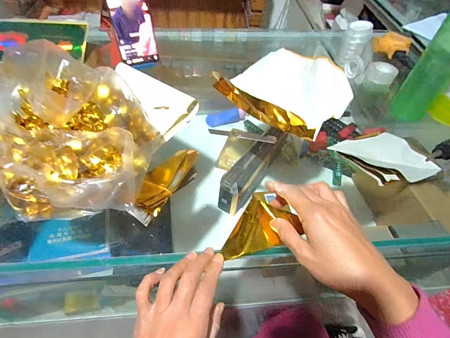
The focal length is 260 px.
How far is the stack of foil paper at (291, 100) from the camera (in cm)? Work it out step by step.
Edge pixels: (213, 72), (332, 118)
True span ≈ 22.6 cm
Apparent span = √((332 - 213)² + (118 - 72)²) = 128 px
Distance = focal length × true span / apparent span = 260 × 22.6 / 128 = 45.9 cm
